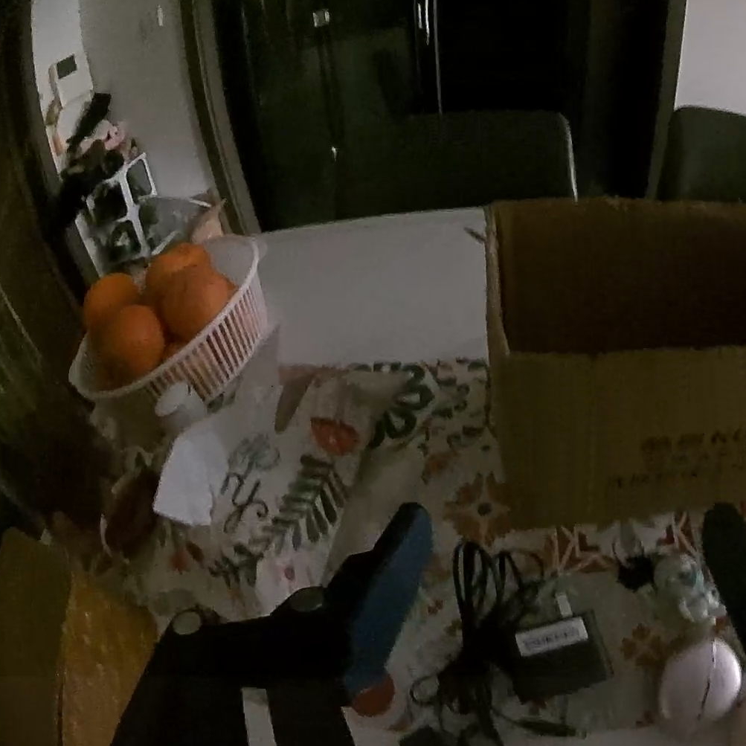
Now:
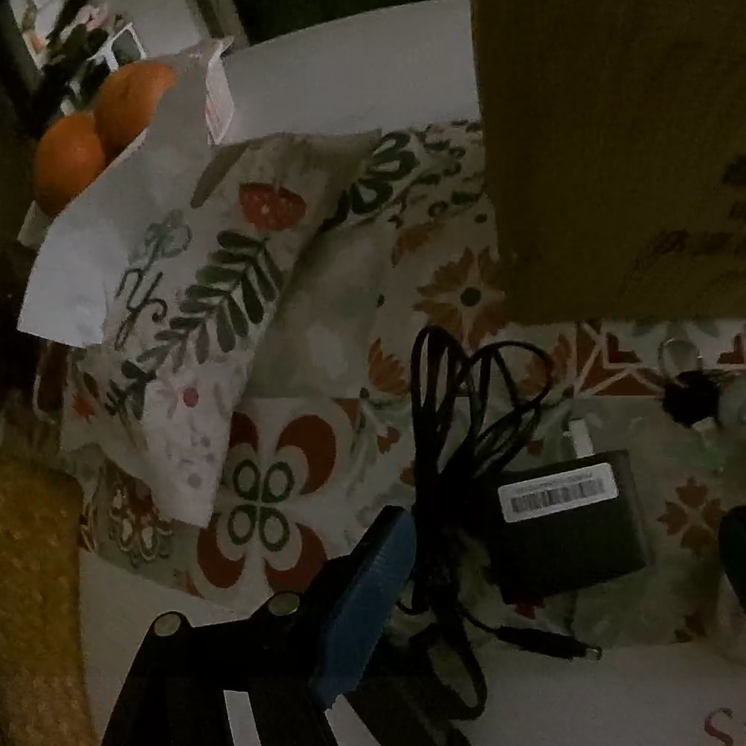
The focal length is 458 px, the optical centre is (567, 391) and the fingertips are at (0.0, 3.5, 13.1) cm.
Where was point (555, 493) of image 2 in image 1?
[550, 637]
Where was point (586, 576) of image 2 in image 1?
[572, 685]
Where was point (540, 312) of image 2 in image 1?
[533, 522]
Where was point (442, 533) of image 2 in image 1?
[481, 664]
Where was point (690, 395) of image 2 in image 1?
[634, 572]
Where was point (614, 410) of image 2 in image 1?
[585, 583]
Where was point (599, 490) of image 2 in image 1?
[576, 634]
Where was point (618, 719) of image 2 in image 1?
out of view
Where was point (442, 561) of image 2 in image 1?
[481, 681]
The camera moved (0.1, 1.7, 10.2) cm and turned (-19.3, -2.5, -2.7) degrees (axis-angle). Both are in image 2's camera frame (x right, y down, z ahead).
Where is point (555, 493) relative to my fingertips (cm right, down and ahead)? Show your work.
Same point in image 1: (550, 637)
Lens distortion: too large to triangulate
Depth ≈ 14.1 cm
Right of the camera = (x − centre x) × depth / focal length = (555 − 567) × 14.1 / 458 = -0.4 cm
Down from the camera = (y − centre y) × depth / focal length = (493 − 391) × 14.1 / 458 = 3.1 cm
Offset = (right, down, depth) − fingertips = (-0.4, 3.1, 14.1) − (0.0, 3.5, 13.1) = (-0.4, -0.4, 1.0) cm
Would the fingertips close on that exact spot? maybe
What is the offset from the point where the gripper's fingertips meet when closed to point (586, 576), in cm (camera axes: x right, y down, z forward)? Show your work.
Same point in image 1: (572, 685)
Lens distortion: too large to triangulate
Depth ≈ 13.7 cm
Right of the camera ≈ 0.6 cm
Down from the camera ≈ 5.9 cm
Offset = (right, down, depth) − fingertips = (0.6, 5.9, 13.7) − (0.0, 3.5, 13.1) = (0.6, 2.4, 0.6) cm
Would the fingertips close on that exact spot? no
